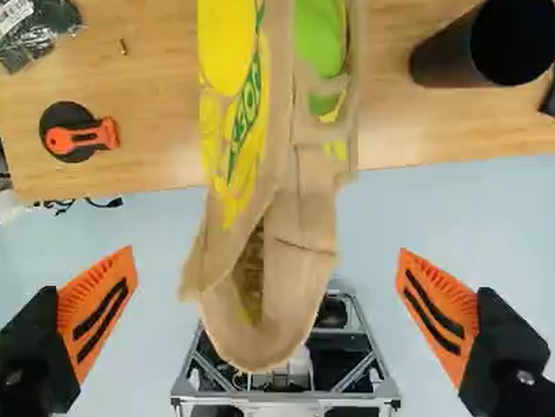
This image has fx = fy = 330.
Q: What margin of depth does pixel x=405, y=187 have over pixel x=424, y=77? Roughly is fine.
A: Approximately 776 millimetres.
Q: Answer this for the image: pixel x=168, y=356 closer to the camera than pixel x=540, y=394?
A: No.
Q: Is the gap between the camera and pixel x=114, y=244 smaller than 3000 millimetres?
A: Yes.
Q: distance from camera to pixel x=66, y=216? Roughly is fine.
A: Approximately 1240 millimetres.
Q: Find the distance between pixel x=518, y=59 and the camera. Roughly is fine.
A: Approximately 325 millimetres.
Q: I need the actual distance from pixel x=66, y=216 to pixel x=114, y=244, not the on-screen one. Roughly is fine.
A: Approximately 211 millimetres.
